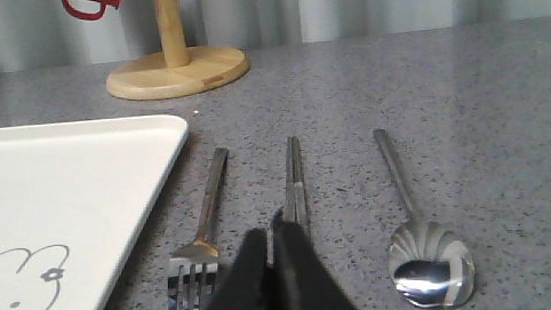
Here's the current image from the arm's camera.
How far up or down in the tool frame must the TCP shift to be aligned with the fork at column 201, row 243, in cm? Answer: down: 8.9
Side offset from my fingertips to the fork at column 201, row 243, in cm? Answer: left: 3.5
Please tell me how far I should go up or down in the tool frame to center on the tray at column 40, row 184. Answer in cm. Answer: down: 11.3
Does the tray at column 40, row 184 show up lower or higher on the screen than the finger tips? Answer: higher
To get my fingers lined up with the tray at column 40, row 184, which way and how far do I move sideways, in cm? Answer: left: 16.0
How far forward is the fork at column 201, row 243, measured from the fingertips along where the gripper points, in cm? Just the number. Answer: 14.3
